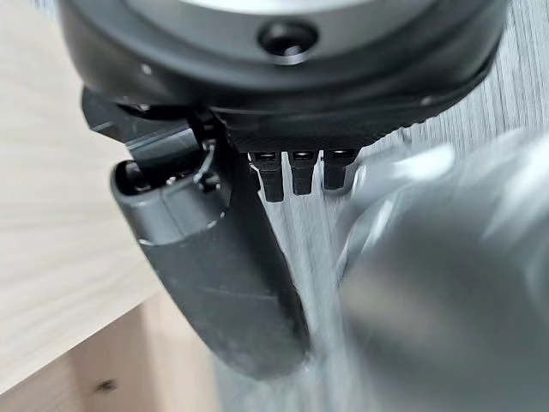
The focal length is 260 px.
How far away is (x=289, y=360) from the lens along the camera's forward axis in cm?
9.0

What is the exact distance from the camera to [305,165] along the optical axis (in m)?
0.11

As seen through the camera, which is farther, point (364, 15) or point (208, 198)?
point (208, 198)

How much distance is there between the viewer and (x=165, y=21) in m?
0.04

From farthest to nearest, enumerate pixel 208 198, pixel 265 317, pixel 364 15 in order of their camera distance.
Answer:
pixel 265 317 > pixel 208 198 > pixel 364 15

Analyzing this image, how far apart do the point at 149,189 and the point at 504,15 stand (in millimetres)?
80

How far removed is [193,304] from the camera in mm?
73

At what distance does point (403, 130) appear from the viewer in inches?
14.49

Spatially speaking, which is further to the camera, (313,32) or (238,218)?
(238,218)

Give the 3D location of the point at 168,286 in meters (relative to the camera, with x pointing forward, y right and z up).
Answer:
(0.069, -0.028, -0.019)

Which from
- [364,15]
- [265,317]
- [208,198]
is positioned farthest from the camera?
[265,317]

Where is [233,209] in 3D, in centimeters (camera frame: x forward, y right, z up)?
(6.2, -1.0, 0.1)

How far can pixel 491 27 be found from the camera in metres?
0.04

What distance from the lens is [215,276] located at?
6.8cm

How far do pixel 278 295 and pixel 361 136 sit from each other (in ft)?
0.16

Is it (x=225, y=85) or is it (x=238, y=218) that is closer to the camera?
(x=225, y=85)

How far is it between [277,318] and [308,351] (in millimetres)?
24

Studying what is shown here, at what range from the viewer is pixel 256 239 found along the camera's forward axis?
0.07 metres

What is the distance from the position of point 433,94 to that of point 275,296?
6.1 centimetres

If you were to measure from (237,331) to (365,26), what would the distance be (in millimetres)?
80

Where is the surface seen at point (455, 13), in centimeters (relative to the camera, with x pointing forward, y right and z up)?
(3.6, 2.5, 2.8)

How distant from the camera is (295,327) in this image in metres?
0.09
